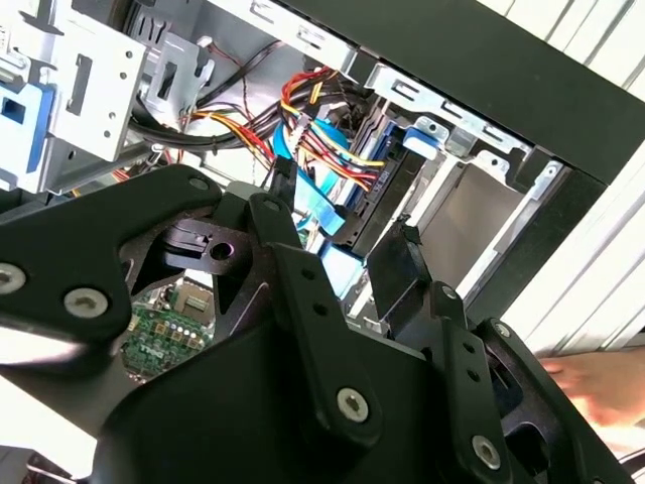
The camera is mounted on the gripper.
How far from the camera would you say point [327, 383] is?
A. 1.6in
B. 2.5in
B. 2.5in
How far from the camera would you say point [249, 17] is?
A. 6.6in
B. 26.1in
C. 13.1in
A. 6.6in
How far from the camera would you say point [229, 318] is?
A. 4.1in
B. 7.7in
A. 4.1in
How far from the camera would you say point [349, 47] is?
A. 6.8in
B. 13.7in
A. 6.8in
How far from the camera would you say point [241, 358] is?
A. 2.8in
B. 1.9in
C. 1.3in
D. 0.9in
A. 2.8in
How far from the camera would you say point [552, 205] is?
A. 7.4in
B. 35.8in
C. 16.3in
A. 7.4in
